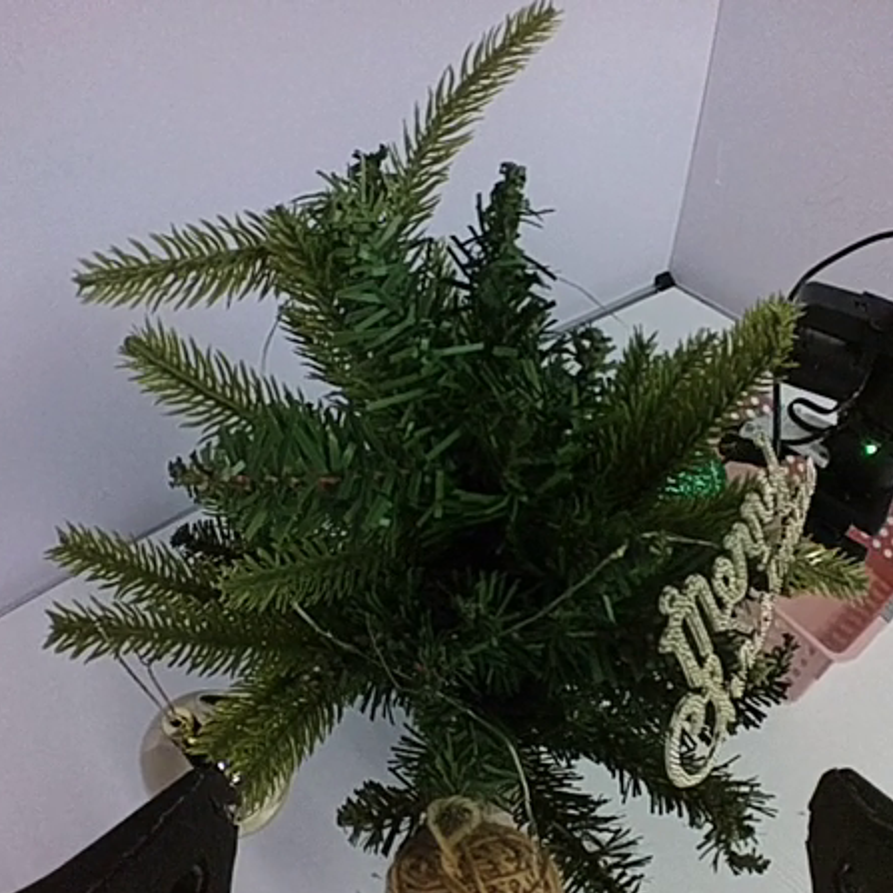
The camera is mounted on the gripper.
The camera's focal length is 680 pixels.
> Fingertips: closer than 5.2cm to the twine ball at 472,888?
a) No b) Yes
a)
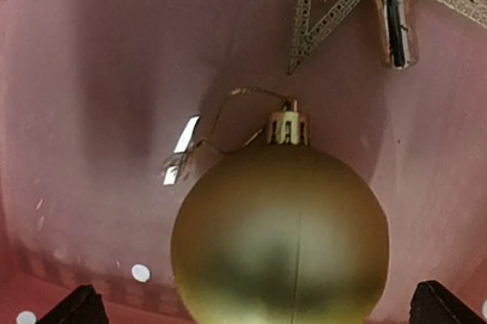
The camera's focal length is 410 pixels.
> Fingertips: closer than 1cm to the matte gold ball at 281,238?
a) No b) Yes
a)
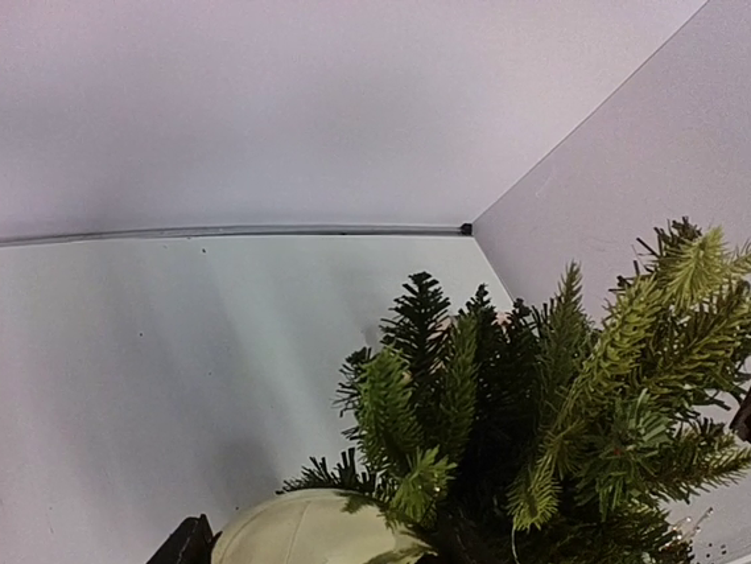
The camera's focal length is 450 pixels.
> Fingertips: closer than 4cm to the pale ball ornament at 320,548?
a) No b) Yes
b)
